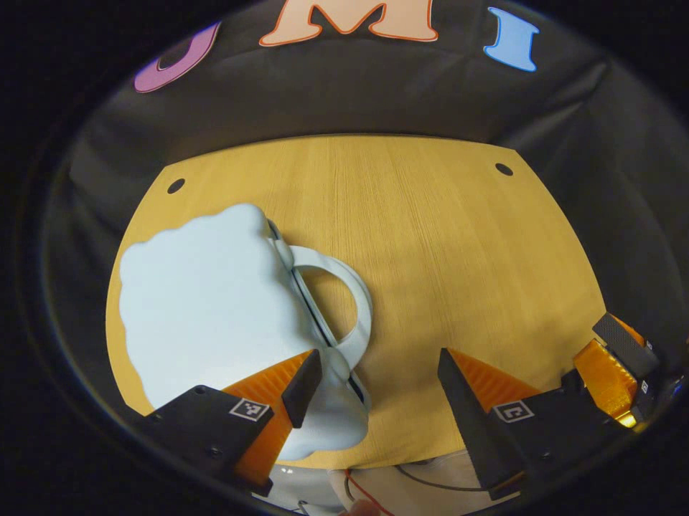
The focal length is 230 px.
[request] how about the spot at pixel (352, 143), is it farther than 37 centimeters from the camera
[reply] Yes
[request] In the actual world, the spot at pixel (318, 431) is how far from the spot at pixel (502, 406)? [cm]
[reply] 14.1
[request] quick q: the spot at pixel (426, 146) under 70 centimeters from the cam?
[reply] Yes
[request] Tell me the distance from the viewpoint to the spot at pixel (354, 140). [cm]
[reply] 50.1
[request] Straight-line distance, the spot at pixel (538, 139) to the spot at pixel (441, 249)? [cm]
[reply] 63.4
